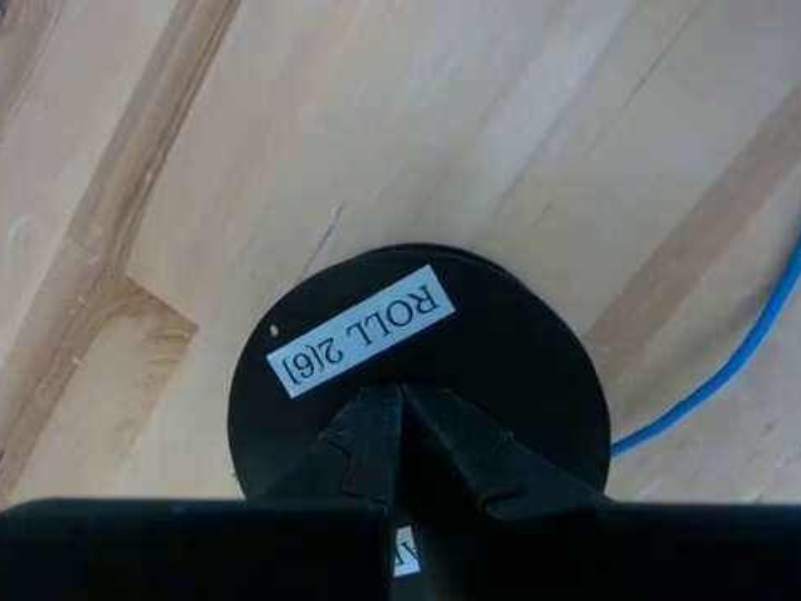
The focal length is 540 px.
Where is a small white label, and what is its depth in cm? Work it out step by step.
Pixel: (408, 306)
Endpoints: (279, 377), (441, 288)
Span in pixels = √((441 − 279)² + (377 − 288)²) = 185 px
Physical span ≈ 3.5 cm
Distance from the camera = focal length × physical span / span in pixels = 540 × 3.5 / 185 = 10.2 cm
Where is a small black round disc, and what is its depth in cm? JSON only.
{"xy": [501, 351], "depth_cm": 9.6}
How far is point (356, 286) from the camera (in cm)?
10.0
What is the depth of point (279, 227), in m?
0.13
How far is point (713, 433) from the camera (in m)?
0.12
